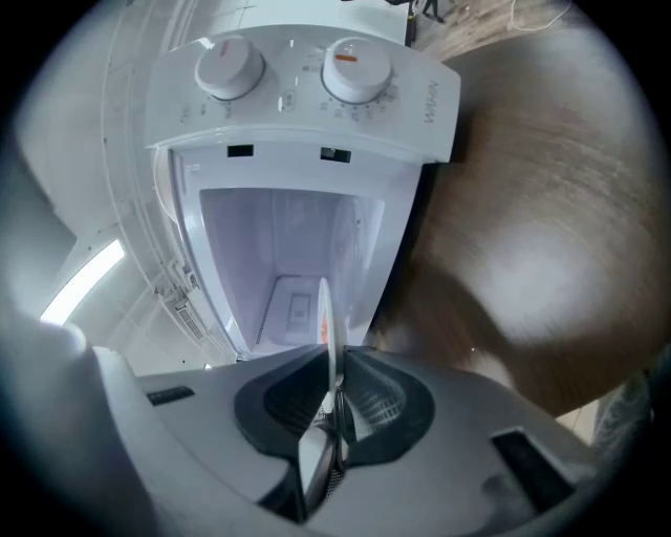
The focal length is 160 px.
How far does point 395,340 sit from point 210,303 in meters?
0.257

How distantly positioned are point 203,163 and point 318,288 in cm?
40.7

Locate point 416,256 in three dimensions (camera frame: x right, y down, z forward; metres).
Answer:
(0.089, -0.010, 0.163)

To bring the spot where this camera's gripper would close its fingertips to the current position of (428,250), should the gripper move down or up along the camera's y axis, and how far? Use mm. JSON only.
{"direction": "up", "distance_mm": 68}

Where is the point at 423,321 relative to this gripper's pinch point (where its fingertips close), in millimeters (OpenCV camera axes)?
(96, 4, 39)

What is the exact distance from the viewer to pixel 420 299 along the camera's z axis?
152mm

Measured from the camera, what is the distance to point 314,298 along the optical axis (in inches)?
17.46

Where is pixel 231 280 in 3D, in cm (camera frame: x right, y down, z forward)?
(-14.2, 2.0, 18.9)

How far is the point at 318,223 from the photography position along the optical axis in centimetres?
40.7

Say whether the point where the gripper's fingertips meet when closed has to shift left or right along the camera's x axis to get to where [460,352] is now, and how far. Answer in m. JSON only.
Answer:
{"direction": "right", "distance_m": 0.103}

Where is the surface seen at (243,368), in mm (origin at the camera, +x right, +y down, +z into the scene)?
(-44, 49, 60)

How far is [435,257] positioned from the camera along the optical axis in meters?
0.134

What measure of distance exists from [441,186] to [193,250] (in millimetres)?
263

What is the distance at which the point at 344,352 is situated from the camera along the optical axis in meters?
0.100

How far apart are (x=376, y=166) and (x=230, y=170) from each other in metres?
0.127

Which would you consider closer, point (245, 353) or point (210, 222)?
point (210, 222)

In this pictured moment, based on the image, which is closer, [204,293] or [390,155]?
[390,155]

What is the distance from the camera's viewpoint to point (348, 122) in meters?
0.081

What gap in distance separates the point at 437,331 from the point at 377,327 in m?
0.136

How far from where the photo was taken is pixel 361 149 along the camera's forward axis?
11.1 cm

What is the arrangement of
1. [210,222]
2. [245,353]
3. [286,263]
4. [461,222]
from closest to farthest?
[461,222] → [210,222] → [245,353] → [286,263]

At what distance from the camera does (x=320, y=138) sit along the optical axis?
0.098 meters

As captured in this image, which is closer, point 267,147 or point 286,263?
point 267,147

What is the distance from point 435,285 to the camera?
132mm

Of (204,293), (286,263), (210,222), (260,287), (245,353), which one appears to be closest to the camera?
(210,222)

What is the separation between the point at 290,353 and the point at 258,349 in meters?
0.239

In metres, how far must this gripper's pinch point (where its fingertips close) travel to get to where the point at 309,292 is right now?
0.361
